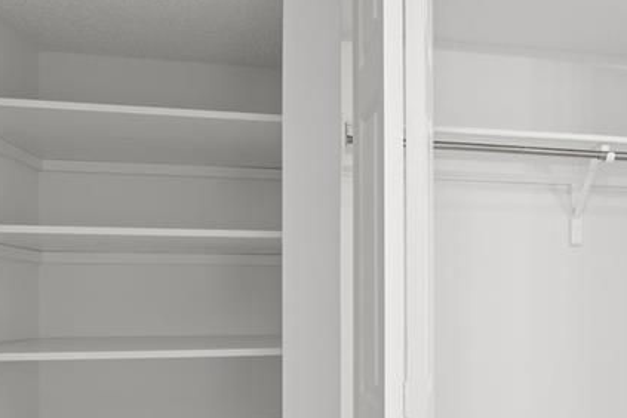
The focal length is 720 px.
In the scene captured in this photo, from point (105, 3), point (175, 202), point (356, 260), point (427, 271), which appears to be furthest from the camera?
point (175, 202)

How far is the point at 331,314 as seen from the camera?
1774 millimetres

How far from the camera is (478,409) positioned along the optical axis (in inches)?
98.4

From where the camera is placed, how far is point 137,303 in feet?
9.67

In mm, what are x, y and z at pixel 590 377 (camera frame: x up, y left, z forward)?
(-631, -1041, 2529)

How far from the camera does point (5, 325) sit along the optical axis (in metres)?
2.69

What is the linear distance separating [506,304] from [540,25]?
0.99m

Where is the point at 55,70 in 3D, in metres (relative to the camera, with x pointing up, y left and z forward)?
(0.48, 0.89, 3.04)

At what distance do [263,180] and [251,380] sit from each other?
78cm

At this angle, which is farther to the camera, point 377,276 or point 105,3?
point 105,3

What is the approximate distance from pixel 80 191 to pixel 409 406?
6.54ft

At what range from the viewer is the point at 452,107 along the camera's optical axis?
2677 mm

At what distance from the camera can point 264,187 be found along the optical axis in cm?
299

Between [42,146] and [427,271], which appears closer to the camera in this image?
[427,271]

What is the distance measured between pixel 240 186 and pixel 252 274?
0.35m

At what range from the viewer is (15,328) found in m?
2.76

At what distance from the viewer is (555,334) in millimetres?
2549

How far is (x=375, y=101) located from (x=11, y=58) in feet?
5.76

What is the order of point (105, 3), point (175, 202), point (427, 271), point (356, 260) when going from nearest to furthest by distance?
point (427, 271), point (356, 260), point (105, 3), point (175, 202)

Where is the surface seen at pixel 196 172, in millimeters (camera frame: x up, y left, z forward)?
(118, 404, 2899)

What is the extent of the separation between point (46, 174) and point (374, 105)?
186 cm

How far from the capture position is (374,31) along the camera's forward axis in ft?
5.01
